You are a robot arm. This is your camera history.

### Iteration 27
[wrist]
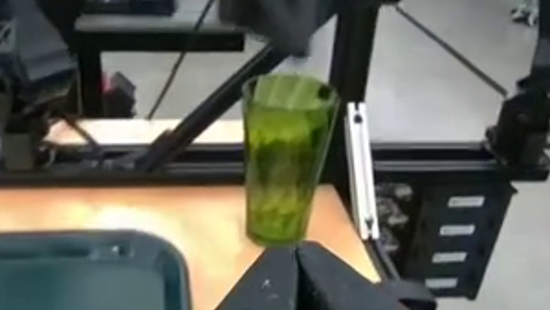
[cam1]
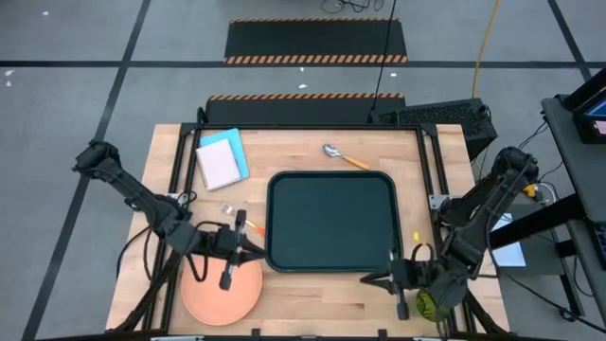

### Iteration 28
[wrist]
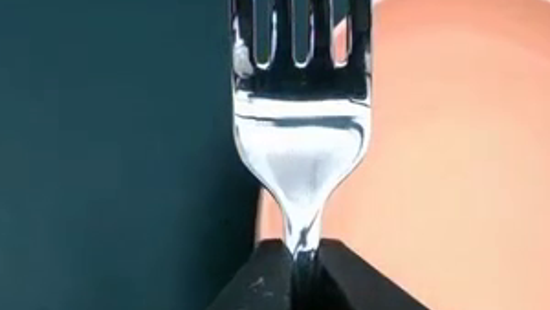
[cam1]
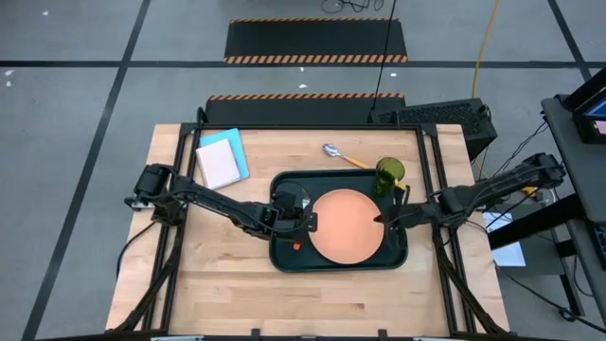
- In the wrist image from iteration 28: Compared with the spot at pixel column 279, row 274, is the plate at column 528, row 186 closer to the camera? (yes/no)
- no
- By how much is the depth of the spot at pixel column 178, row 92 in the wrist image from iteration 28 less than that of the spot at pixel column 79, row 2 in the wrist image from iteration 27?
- 757 mm
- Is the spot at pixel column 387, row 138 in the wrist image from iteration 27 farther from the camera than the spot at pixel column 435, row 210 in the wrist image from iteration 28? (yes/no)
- yes
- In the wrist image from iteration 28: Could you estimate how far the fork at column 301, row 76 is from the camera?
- 111 mm
